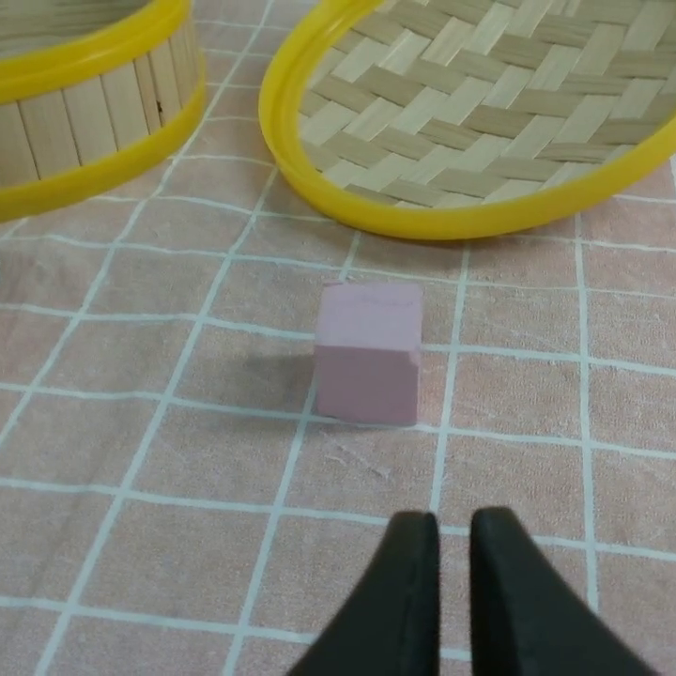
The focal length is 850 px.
- To pick up the pink cube at pixel <372, 313>, how wide is it across? A rough figure will do. Tell me briefly.
- Edge to edge, the pink cube at pixel <372, 313> spans 34 mm.
- How long is the pink cube at pixel <372, 313>, as best you can tell? A rough figure will do. Tell me briefly.
- At its longest, the pink cube at pixel <372, 313> measures roughly 48 mm.
